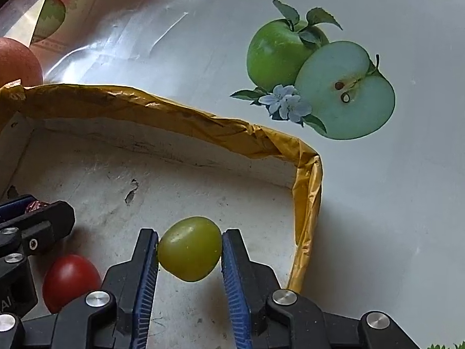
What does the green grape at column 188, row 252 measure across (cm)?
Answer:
2.2 centimeters.
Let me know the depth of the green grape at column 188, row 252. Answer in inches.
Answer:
4.4 inches.
